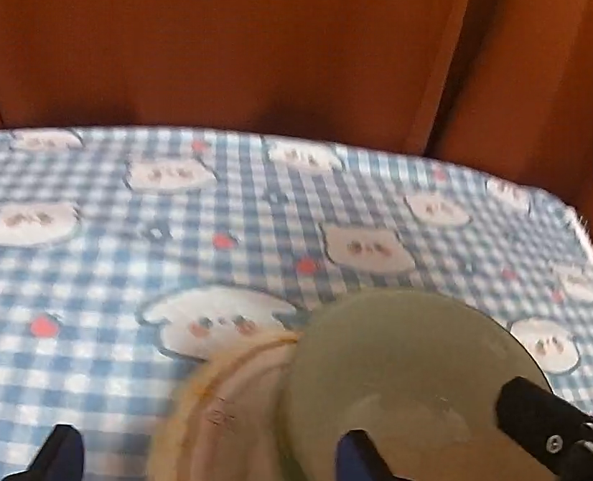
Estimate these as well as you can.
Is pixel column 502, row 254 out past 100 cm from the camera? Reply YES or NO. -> NO
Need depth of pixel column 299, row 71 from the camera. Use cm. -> 54.8
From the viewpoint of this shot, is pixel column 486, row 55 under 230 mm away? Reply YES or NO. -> NO
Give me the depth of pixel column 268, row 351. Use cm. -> 25.5
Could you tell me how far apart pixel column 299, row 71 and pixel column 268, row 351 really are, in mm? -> 410
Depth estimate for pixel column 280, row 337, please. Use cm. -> 28.0
